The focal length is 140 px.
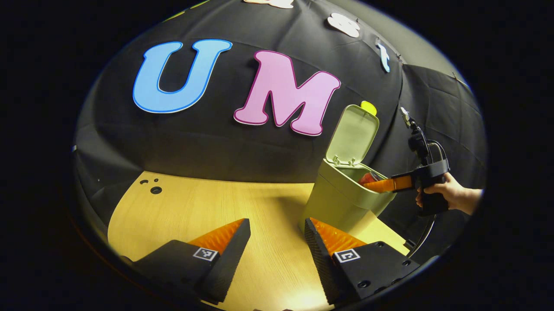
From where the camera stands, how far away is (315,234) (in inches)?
4.15

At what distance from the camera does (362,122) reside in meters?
0.354

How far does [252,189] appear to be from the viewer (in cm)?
58.2

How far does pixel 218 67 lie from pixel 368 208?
1.936 feet

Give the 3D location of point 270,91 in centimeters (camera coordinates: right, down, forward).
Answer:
(-2.1, -25.3, 40.4)

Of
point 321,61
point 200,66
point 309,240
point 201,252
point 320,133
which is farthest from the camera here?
point 320,133

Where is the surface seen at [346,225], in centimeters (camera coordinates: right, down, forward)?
(17.2, 18.3, 27.2)

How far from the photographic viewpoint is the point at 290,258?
283 mm

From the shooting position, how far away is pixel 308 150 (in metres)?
0.595

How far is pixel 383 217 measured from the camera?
1.875 ft

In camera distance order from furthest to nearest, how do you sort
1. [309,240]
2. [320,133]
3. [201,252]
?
[320,133] > [309,240] > [201,252]

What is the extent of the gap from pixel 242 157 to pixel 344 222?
1.411 feet

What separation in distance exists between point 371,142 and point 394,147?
1.662ft

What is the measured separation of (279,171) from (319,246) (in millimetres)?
535

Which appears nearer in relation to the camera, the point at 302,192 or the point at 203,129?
the point at 203,129

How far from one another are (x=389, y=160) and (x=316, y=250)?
94.6 centimetres

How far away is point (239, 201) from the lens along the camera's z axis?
0.487m

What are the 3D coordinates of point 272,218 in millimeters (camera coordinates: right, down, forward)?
(-15, 230, 437)

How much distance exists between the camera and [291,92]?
0.427 metres

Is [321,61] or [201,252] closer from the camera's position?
[201,252]

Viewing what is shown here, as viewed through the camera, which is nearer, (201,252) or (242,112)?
(201,252)

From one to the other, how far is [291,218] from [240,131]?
396 mm

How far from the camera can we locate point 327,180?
1.114ft
